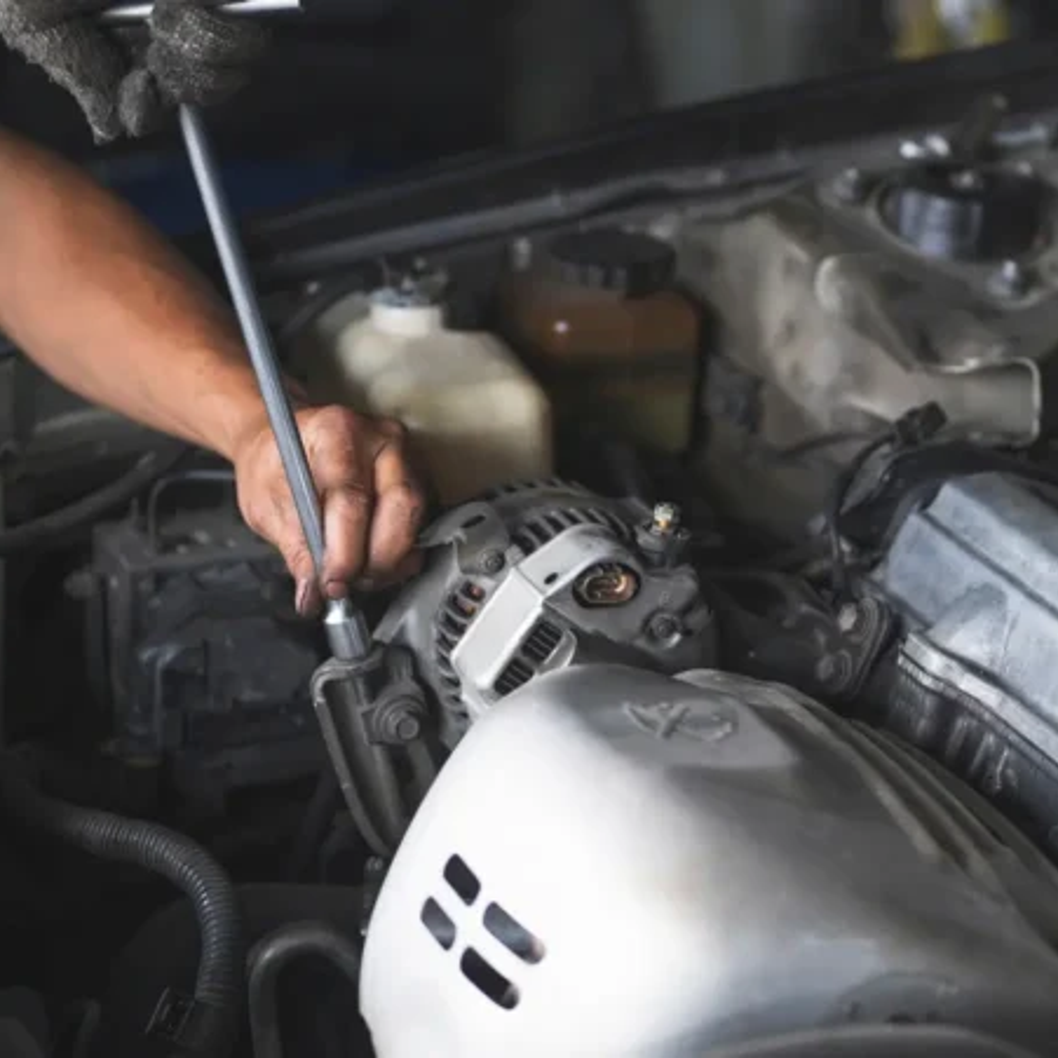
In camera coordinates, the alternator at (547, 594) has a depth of 1.62m.
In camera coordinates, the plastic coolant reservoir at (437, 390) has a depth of 1.77m.
